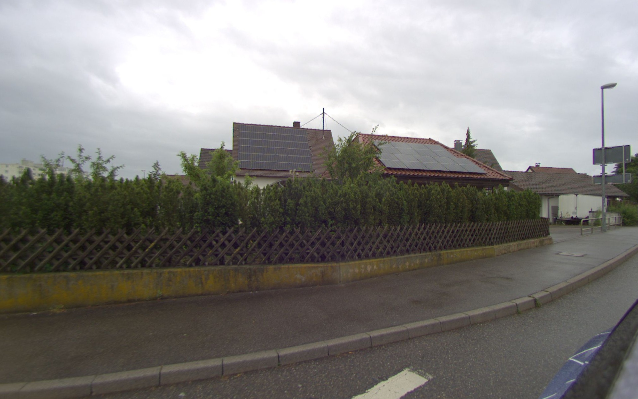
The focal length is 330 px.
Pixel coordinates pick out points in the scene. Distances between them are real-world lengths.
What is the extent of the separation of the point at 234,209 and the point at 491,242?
6.75 m

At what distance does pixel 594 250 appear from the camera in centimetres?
950

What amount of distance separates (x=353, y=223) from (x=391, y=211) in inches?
40.6

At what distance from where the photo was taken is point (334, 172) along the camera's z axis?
10.7 meters

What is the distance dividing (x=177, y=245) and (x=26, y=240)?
1921mm

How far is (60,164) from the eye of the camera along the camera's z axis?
32.1 ft

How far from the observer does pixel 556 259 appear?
7.85m

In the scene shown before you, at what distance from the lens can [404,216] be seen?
6.97m

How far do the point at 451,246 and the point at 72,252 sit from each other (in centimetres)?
732

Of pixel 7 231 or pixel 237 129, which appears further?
pixel 237 129

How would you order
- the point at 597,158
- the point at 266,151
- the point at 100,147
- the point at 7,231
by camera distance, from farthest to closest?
the point at 266,151
the point at 597,158
the point at 100,147
the point at 7,231

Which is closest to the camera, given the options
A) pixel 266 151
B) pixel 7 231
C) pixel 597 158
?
pixel 7 231

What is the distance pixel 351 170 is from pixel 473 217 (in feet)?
12.1

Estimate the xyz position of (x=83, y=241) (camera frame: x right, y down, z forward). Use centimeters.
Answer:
(-316, 61, 451)

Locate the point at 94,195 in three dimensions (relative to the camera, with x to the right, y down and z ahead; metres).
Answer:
(-3.09, 0.00, 4.64)

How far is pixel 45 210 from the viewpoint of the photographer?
14.9 ft

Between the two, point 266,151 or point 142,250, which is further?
point 266,151

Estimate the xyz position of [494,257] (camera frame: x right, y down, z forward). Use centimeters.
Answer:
(441, 146, 808)

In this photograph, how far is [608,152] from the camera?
18.3 m

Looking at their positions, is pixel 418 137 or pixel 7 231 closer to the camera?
pixel 7 231

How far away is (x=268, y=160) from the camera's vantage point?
27.9 meters

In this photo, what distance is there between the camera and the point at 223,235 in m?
5.09

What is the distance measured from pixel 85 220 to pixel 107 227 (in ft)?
0.94
